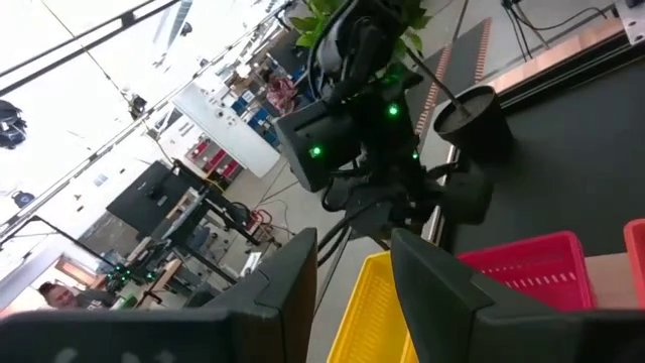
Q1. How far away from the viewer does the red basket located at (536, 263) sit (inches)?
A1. 13.3 inches

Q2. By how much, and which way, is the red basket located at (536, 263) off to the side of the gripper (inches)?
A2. 8.3 inches right

